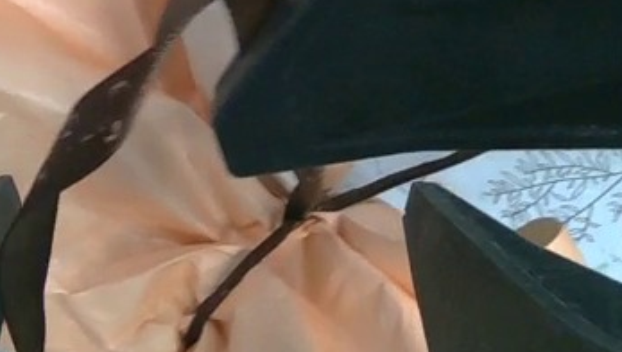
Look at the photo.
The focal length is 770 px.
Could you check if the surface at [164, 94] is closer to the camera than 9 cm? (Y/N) N
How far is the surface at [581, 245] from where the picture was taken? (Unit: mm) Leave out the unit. 269
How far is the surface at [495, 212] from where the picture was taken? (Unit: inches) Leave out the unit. 10.4
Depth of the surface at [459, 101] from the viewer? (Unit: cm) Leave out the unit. 11.1
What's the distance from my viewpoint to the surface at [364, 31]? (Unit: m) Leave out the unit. 0.102
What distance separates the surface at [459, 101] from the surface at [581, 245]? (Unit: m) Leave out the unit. 0.175
